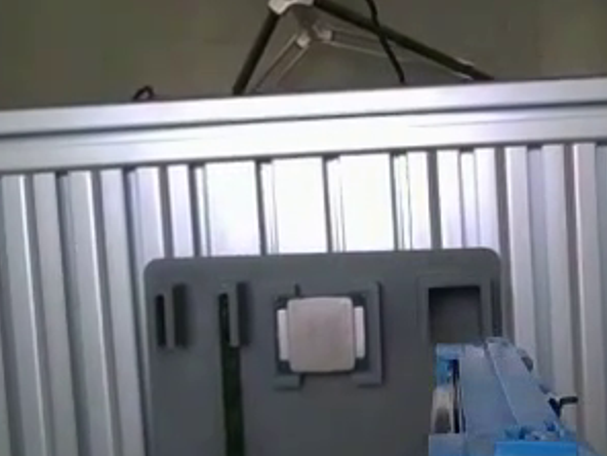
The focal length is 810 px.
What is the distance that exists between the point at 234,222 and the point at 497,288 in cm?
15.9

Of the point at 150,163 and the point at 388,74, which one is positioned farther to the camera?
the point at 388,74

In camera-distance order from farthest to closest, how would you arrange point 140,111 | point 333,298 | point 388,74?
point 388,74, point 140,111, point 333,298

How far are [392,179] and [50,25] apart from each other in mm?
1010

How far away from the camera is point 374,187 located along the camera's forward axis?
1.554 ft

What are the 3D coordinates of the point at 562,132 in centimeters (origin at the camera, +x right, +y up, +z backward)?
(15.1, 5.6, -45.7)

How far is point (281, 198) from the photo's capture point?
48.1cm

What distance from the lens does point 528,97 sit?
46.0cm

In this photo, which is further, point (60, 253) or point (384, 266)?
point (60, 253)

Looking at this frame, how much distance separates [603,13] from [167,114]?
0.934m

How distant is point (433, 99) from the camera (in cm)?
46.9

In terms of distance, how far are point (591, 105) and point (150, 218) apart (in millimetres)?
268

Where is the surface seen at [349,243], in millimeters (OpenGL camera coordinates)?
(28, -9, -475)

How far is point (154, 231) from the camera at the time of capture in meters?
0.492

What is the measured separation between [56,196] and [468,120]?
246mm

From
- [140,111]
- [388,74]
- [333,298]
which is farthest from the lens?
[388,74]

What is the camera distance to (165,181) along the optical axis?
19.37 inches

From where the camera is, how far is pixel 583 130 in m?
0.456

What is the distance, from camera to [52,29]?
4.386 ft

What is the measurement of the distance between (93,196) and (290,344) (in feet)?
0.482

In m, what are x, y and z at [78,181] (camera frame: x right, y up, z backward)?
(-0.129, 0.026, -0.499)

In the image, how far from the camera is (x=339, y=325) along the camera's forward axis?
454mm
